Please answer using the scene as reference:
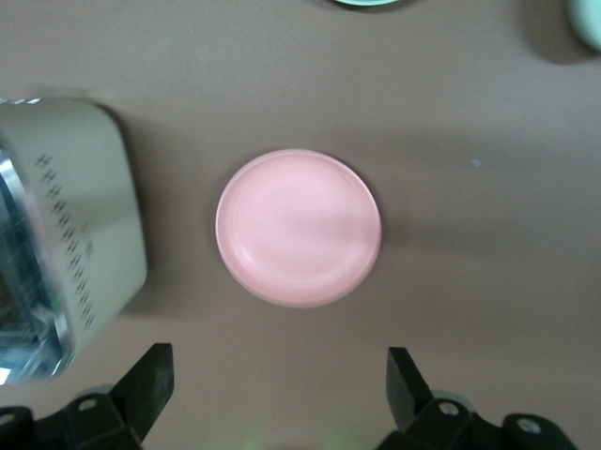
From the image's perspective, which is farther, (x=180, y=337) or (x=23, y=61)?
(x=180, y=337)

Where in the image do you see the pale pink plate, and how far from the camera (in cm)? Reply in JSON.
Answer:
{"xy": [299, 228], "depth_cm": 46.0}

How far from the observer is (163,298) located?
511mm

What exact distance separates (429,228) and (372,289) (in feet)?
0.36

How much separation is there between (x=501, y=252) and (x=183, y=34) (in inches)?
17.94

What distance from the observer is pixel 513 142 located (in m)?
0.41

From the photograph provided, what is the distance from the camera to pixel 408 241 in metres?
0.46

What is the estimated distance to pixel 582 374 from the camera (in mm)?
511

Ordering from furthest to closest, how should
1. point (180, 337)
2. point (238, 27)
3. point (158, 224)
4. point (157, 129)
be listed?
1. point (180, 337)
2. point (158, 224)
3. point (157, 129)
4. point (238, 27)

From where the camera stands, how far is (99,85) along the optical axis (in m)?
0.42

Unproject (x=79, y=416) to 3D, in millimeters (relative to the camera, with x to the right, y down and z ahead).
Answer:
(-62, 52, 100)

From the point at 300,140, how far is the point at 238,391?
1.288 ft

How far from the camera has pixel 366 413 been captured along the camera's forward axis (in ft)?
1.84

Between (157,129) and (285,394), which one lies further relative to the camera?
(285,394)

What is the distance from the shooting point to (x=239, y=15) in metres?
0.38

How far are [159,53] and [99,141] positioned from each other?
11.8 cm

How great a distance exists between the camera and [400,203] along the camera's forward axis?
44.4cm

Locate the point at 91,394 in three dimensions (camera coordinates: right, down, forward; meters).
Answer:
(-0.065, 0.050, 0.110)
